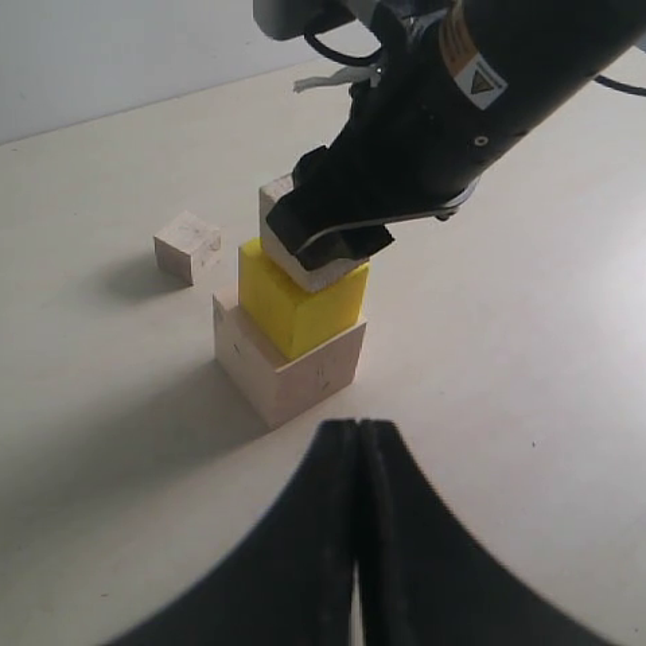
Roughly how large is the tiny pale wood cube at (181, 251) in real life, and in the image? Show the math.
Real size ≈ 5.5 cm
Opposite edges: (164, 269), (208, 225)
Size in the image = √((208 − 164)² + (269 − 225)²) = 62 px
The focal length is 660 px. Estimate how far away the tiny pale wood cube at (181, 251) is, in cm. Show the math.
Distance = focal length × real size ÷ size in the image = 660 × 5.5 ÷ 62 = 58.5 cm
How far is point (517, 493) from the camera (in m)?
0.48
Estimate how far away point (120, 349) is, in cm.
51.9
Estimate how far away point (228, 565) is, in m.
0.07
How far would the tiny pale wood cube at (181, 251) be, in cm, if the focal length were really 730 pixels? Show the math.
Distance = focal length × real size ÷ size in the image = 730 × 5.5 ÷ 62 = 64.8 cm
